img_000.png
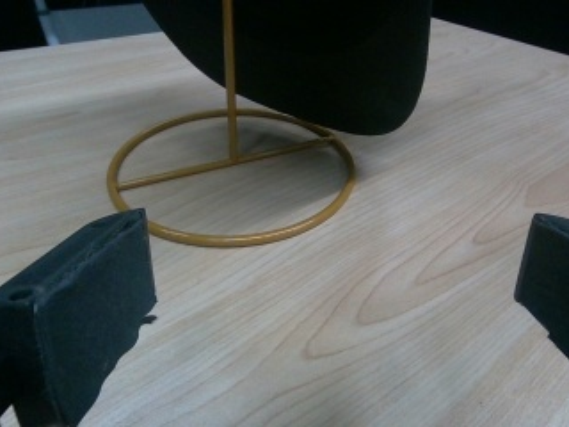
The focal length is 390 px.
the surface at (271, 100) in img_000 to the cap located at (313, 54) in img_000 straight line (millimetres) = 61
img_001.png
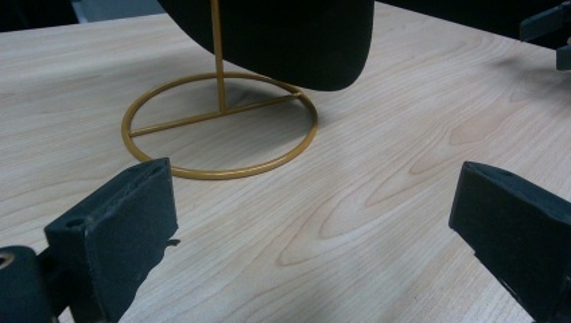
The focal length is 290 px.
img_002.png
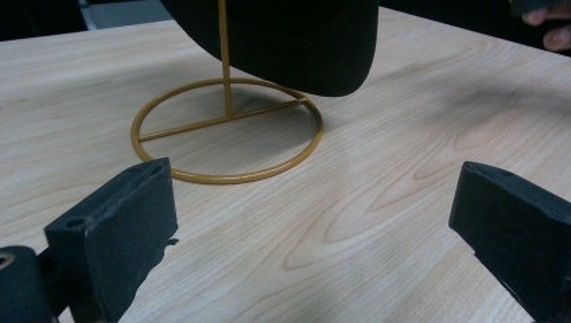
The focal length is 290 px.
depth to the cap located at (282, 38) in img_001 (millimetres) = 195
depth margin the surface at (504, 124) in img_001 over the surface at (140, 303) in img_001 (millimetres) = 133
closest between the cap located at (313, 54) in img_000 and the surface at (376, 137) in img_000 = cap located at (313, 54) in img_000
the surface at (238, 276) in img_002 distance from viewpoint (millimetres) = 146
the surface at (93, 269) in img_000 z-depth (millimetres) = 71
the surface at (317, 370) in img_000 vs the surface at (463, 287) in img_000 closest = surface at (317, 370) in img_000
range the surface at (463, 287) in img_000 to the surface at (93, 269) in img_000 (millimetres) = 167
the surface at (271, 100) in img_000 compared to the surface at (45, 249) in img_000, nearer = surface at (45, 249) in img_000
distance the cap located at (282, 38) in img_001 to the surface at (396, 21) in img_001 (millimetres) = 419
